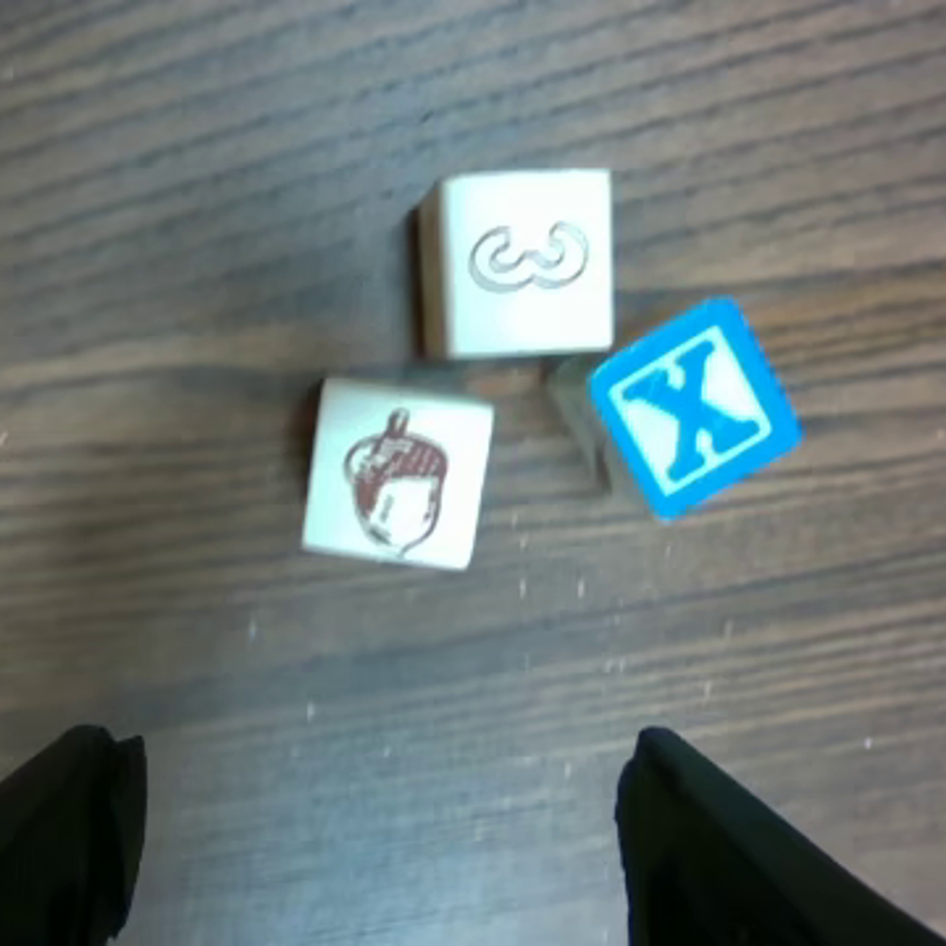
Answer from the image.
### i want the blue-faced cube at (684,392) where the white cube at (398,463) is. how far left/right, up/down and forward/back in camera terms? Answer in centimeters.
5.0 left, then 1.2 down, then 0.1 back

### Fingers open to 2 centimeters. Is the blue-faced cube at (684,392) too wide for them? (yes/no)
Yes

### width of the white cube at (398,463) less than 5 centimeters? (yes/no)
Yes

